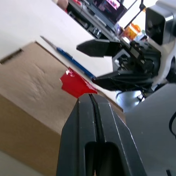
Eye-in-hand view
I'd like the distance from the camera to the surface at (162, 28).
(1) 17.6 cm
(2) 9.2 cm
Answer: (1)
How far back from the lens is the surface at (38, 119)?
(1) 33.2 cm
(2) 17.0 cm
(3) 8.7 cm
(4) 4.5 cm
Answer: (3)
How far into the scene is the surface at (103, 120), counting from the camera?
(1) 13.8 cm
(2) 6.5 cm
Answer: (2)
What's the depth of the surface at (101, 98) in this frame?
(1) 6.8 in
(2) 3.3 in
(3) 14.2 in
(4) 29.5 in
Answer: (2)
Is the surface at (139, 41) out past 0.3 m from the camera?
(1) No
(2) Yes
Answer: (1)
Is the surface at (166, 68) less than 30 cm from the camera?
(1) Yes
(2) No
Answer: (1)
